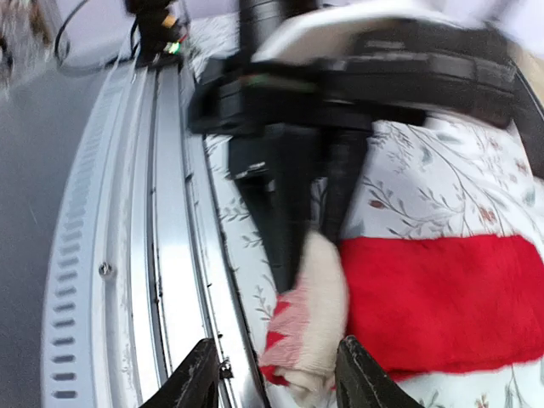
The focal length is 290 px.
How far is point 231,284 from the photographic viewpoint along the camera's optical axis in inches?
6.11

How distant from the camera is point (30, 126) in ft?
0.952

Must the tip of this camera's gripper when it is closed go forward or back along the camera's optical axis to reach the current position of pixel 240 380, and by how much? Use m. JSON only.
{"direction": "forward", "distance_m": 0.028}

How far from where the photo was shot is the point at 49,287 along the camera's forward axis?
14.8cm

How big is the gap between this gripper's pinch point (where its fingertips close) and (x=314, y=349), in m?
0.014

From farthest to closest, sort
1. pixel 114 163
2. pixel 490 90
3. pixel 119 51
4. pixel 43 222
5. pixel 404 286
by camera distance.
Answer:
pixel 119 51
pixel 114 163
pixel 43 222
pixel 404 286
pixel 490 90

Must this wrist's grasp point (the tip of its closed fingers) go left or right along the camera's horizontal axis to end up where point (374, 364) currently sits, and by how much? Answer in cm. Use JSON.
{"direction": "right", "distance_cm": 2.7}

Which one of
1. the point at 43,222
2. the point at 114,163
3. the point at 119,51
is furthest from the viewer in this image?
the point at 119,51

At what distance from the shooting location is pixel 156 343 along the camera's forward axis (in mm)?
132

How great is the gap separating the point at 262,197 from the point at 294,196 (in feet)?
0.122

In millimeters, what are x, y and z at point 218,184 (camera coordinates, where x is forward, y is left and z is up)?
(204, 40, 13)

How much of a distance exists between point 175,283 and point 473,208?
209 millimetres

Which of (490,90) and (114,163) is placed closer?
(490,90)

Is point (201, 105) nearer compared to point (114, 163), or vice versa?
point (201, 105)

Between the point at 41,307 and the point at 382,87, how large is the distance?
0.711 feet

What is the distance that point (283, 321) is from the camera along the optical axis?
111 mm

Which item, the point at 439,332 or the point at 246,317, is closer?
the point at 439,332

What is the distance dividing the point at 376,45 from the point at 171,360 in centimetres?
15.7

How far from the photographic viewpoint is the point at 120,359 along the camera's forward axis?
4.86 inches

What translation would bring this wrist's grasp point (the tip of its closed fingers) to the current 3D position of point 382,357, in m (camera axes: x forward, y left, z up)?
(0.016, -0.046, -0.016)

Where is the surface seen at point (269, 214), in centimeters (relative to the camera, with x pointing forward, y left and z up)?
(14.5, 0.2, -0.6)

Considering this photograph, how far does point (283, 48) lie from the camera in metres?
0.100

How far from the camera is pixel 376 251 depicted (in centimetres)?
15.0

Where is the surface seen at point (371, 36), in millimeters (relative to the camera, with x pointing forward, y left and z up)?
(65, -26, 44)

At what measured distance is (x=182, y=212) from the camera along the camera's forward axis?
0.188 m

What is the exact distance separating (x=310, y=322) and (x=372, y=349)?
0.037 m

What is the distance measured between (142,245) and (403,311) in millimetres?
156
